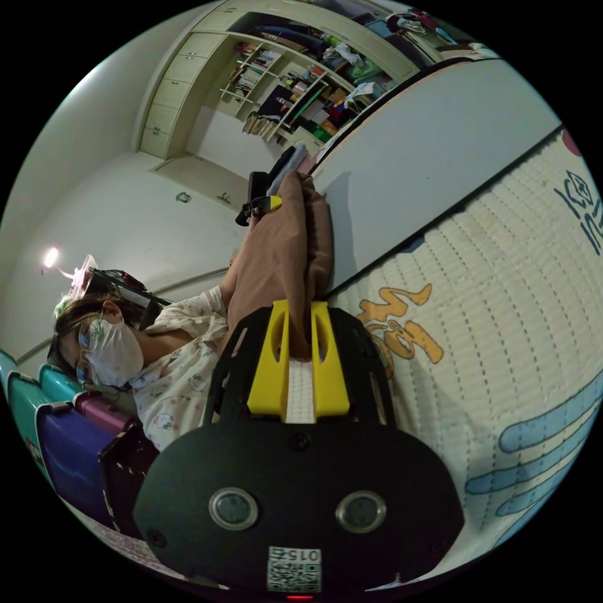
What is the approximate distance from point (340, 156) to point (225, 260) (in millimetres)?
2466

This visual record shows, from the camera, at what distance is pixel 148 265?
177.6cm

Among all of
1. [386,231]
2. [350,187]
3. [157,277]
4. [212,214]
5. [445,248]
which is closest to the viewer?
[445,248]

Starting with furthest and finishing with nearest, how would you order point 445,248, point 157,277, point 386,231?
point 157,277
point 386,231
point 445,248

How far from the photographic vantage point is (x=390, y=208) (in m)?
0.195

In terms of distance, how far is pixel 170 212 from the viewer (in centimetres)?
214.9

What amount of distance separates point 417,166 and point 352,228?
141mm

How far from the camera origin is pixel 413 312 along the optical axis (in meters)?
0.139

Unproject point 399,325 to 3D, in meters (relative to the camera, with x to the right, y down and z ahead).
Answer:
(0.093, 0.018, 0.147)

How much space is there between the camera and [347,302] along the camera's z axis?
219 millimetres

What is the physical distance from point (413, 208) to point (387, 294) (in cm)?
11.2

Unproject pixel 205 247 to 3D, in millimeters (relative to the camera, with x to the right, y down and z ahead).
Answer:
(-1436, -890, 2399)

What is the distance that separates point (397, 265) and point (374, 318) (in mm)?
64

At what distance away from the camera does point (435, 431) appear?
3.23 inches

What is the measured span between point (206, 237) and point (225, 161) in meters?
2.332

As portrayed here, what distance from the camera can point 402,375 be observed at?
0.416 feet

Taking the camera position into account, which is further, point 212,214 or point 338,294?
point 212,214

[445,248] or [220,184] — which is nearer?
[445,248]

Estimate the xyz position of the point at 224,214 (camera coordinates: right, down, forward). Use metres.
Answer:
(-1.377, -1.684, 2.829)

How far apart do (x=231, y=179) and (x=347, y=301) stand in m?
4.458

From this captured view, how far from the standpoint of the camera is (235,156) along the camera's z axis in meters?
2.971

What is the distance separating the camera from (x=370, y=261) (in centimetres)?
19.6
